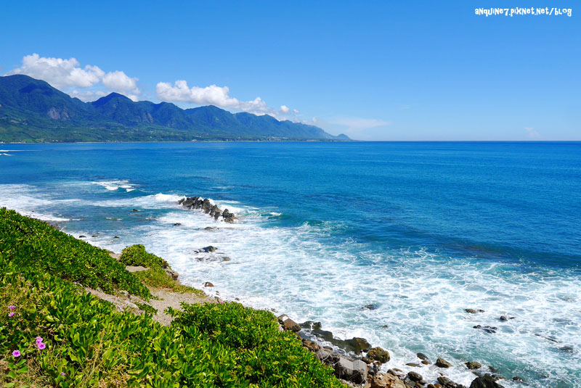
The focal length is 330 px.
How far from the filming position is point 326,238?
39.7 meters

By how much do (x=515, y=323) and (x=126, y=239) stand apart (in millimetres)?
37867

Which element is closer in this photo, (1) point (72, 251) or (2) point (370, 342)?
(1) point (72, 251)

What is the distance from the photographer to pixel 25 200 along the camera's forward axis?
57562 millimetres

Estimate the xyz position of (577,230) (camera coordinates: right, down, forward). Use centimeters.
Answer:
(3532, 447, 4072)

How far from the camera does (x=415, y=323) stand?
22781 mm

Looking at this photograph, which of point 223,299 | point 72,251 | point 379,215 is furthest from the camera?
point 379,215

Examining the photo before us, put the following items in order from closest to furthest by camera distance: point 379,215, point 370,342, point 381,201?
point 370,342
point 379,215
point 381,201

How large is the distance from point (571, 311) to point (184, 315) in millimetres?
26771

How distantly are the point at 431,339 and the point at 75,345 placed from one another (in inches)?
810

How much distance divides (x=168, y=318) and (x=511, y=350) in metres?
20.1

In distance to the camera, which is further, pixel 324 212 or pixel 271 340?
pixel 324 212

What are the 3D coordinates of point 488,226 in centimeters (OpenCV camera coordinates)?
(2555, 422, 4275)

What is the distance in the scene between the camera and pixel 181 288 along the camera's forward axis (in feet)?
81.9

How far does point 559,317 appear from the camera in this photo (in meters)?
23.1

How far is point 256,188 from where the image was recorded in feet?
237

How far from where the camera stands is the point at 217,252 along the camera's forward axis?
35.3 m

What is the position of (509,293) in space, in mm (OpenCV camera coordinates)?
(17483, 7944, 26438)

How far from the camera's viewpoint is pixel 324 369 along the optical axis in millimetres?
11031

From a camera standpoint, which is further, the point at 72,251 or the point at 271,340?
the point at 72,251

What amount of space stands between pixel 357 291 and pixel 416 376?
9.81 m

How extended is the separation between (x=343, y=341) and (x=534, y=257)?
24737 millimetres

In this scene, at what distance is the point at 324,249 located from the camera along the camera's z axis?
3631 centimetres
